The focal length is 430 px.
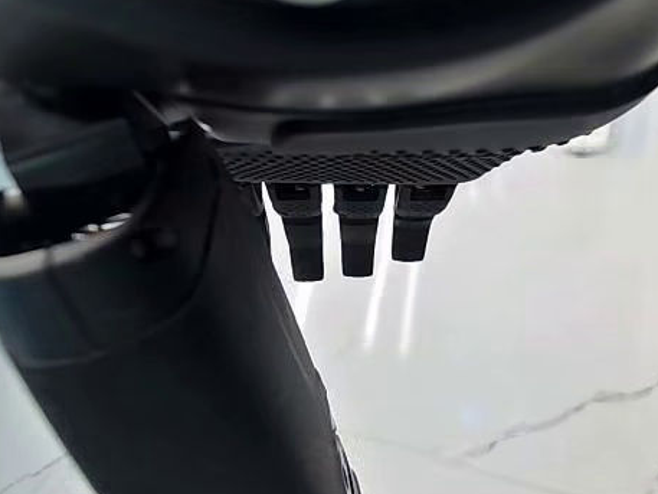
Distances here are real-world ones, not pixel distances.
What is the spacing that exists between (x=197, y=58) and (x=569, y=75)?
0.05 metres

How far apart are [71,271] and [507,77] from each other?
5.7cm

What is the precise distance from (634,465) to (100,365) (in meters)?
0.55

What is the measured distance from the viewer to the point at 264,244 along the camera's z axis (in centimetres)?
7.0

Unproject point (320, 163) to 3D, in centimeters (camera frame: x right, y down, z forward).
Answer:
(-0.2, -1.7, 8.8)

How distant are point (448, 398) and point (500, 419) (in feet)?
0.19

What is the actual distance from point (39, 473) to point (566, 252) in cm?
84.1

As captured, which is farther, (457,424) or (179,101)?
(457,424)

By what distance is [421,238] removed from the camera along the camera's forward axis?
0.18 metres

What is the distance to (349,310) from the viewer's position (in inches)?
22.07

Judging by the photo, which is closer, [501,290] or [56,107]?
[56,107]

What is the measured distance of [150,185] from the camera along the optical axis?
0.05 meters

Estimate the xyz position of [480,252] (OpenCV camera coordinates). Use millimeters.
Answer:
(182, 8, 518)

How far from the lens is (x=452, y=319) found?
20.36 inches

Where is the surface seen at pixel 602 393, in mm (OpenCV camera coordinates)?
(291, 157, 456)

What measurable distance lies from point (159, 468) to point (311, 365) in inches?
1.27

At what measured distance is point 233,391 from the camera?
0.198ft

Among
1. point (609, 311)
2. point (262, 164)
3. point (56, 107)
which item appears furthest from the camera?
point (609, 311)

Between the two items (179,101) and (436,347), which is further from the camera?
(436,347)

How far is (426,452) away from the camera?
502 mm

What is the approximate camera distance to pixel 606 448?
0.45 metres

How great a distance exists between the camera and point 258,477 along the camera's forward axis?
6.6 centimetres

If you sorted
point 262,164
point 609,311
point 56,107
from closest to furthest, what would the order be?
1. point 56,107
2. point 262,164
3. point 609,311
